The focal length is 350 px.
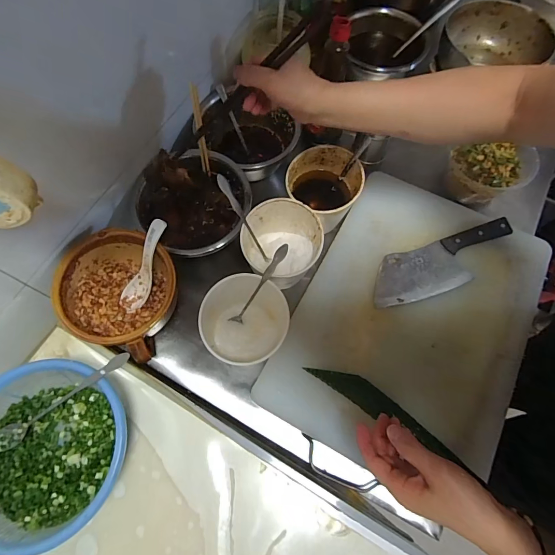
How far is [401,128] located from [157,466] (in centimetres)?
48.0

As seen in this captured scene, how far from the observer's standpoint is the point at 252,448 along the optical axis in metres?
0.42

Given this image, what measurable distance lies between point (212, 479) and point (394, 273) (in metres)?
0.37

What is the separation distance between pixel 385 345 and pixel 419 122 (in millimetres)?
289

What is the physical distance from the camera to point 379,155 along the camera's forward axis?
2.060ft

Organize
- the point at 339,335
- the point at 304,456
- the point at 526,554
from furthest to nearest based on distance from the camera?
the point at 304,456 > the point at 339,335 > the point at 526,554

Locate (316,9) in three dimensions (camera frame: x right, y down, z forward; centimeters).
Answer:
(7.8, -52.8, 69.2)

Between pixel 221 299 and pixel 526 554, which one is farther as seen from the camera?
pixel 221 299

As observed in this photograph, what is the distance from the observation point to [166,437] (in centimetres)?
42.7

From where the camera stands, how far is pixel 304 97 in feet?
1.29

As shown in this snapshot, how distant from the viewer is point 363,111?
15.53 inches

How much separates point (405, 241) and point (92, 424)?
505 millimetres

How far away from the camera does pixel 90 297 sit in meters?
0.47

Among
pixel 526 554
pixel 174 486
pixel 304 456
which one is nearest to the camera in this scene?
pixel 526 554

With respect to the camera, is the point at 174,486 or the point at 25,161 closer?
the point at 25,161

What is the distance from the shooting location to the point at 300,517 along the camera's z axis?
393mm

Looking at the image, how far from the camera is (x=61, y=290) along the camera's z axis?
444 mm

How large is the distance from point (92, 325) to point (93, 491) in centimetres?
19.0

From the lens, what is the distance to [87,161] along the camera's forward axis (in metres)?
0.43

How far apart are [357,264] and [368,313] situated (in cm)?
8.0

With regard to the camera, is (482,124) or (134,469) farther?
(134,469)

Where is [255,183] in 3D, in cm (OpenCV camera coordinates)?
(-3.9, -17.0, 63.0)

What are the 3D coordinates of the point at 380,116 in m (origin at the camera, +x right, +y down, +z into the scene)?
(0.115, -0.181, 0.395)
